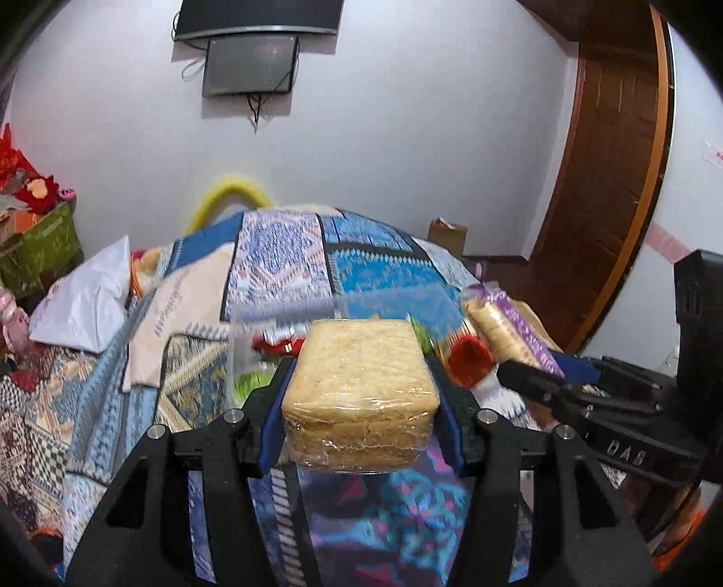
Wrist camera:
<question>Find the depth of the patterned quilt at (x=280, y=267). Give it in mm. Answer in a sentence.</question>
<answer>The camera sees the patterned quilt at (x=280, y=267) at a depth of 459 mm.</answer>
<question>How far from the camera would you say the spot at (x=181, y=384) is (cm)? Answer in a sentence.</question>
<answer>The spot at (x=181, y=384) lies at roughly 27.8 cm from the camera.</answer>
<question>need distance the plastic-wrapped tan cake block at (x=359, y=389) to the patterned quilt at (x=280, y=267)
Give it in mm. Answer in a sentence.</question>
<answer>The vector from the plastic-wrapped tan cake block at (x=359, y=389) to the patterned quilt at (x=280, y=267) has a length of 397 mm.</answer>
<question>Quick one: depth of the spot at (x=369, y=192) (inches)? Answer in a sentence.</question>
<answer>The distance from the camera to the spot at (x=369, y=192) is 54.7 in.</answer>
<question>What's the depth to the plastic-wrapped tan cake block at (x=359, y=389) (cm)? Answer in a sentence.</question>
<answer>From the viewpoint of this photo, the plastic-wrapped tan cake block at (x=359, y=389) is 9.5 cm away.</answer>
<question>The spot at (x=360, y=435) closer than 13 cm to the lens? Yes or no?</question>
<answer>Yes</answer>
